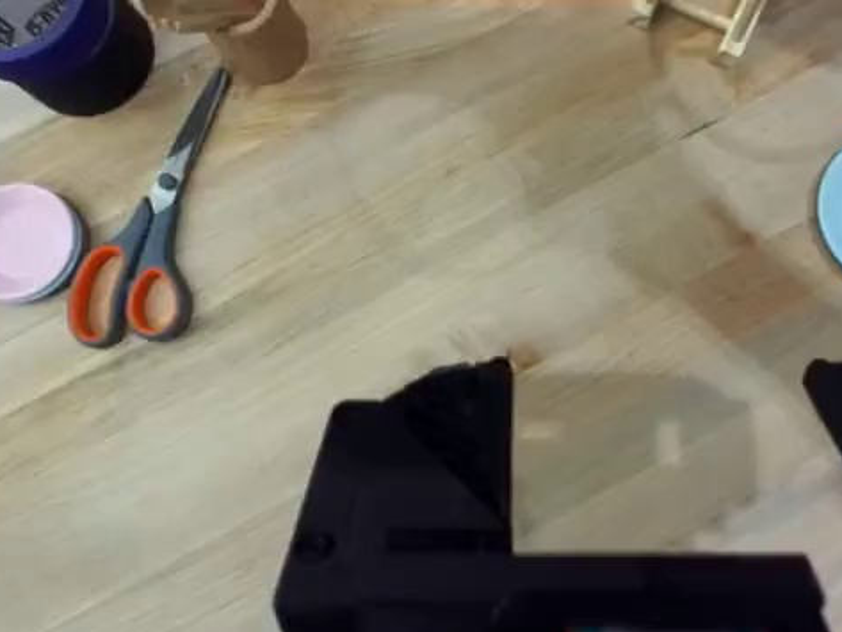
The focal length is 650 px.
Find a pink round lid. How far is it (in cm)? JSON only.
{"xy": [15, 241], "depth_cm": 43.5}
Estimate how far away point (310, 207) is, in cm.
44.7
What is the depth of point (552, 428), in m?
0.418
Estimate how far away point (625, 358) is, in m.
0.425
